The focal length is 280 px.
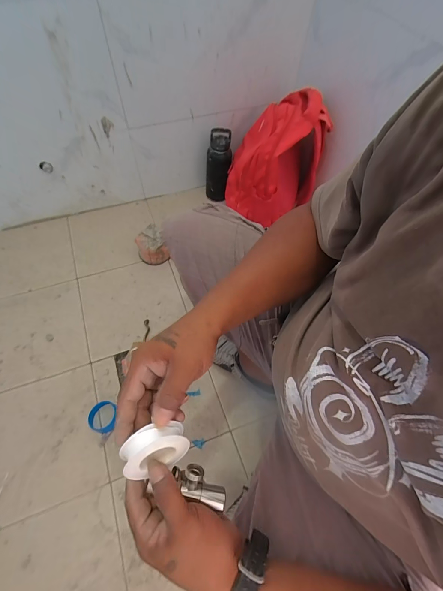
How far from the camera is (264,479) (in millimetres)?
384

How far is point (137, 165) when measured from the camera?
1.055 meters

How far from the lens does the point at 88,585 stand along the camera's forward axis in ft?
1.844

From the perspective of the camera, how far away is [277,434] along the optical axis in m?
0.430

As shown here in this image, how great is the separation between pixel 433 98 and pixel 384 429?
0.250m

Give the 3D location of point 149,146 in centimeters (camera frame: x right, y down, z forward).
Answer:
(-25.7, -53.3, 101.3)

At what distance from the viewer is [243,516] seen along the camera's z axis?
1.195 feet

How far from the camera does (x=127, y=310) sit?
0.886m

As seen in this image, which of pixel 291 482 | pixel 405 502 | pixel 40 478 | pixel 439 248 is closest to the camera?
pixel 439 248

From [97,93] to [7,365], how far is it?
0.820 metres

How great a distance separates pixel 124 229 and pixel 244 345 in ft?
2.380

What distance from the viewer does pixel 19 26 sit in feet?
2.060

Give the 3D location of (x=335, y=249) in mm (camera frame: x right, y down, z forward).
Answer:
(124, -50, 308)

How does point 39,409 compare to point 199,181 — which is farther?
point 199,181

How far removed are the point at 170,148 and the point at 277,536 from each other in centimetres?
111.9

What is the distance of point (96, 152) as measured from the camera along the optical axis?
37.31 inches

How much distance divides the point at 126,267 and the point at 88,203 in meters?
0.330

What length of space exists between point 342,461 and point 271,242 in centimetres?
24.4

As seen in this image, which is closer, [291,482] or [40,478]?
[291,482]

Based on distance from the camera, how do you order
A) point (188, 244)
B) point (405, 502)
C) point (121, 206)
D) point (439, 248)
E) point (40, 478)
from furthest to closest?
point (121, 206) > point (40, 478) > point (188, 244) > point (405, 502) > point (439, 248)

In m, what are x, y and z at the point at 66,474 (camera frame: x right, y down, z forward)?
(-0.365, 0.422, 0.666)

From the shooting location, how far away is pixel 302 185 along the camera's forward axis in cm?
100.0

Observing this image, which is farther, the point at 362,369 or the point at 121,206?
the point at 121,206
